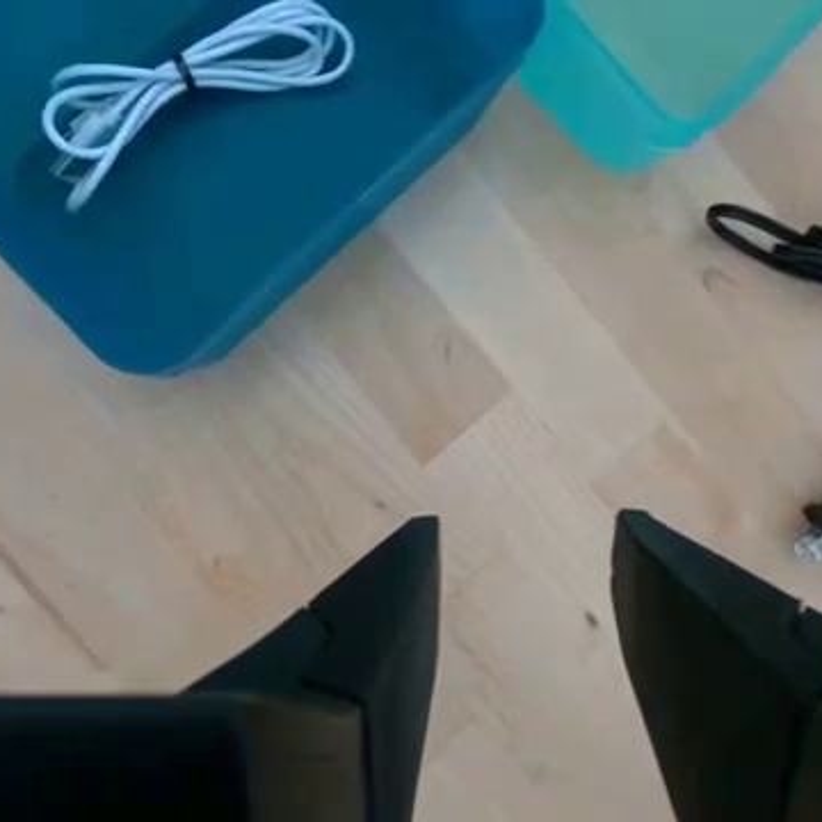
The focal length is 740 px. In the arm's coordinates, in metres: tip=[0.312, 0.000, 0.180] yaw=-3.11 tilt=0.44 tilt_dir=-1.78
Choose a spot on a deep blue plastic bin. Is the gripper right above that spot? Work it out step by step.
Deep blue plastic bin: at (256, 174)
Going straight down, the gripper lands at: (421, 491)
Gap right in the image ≈ -0.066 m
Gap up in the image ≈ 0.125 m
Image right, in the arm's axes = (cos(yaw), sin(yaw)) = (cos(-3.11), sin(-3.11)) = (-1.000, -0.032)
Image up, in the arm's axes = (-sin(yaw), cos(yaw)) = (0.032, -1.000)
Move = gap right × image right + gap up × image up = -0.066 × (-1.000, -0.032) + 0.125 × (0.032, -1.000) = (0.070, -0.123) m
New position = tip + move = (0.312, 0.000) + (0.070, -0.123) = (0.382, -0.123) m
Distance to move = √(0.070² + (-0.123)²) = 0.142 m
Lined up (within 0.02 m)? 0.142 ≥ 0.02, so no
